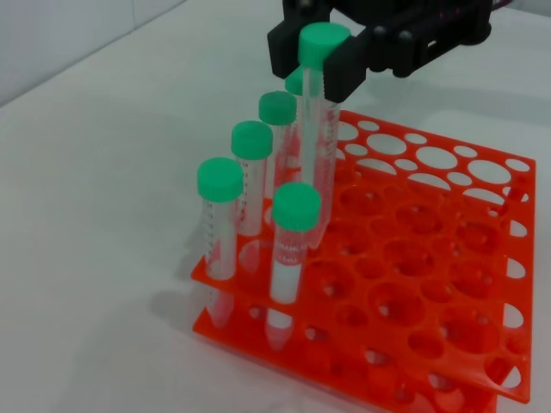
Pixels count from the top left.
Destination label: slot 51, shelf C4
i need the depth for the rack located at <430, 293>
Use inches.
11.0

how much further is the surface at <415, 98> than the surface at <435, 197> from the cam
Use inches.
8.2

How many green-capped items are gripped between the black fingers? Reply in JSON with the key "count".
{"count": 1}

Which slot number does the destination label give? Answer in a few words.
Slot 51

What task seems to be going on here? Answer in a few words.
Moving capped tubes in a rack

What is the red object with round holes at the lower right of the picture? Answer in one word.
Rack

